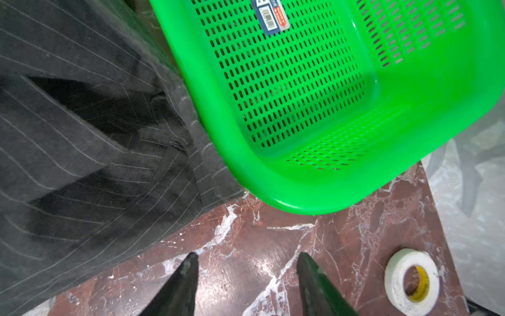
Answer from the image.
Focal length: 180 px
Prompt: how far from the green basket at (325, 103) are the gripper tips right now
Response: Estimated at 194 mm.

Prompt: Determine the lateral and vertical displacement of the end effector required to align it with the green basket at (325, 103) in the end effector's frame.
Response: Move the gripper 100 mm right and 47 mm up.

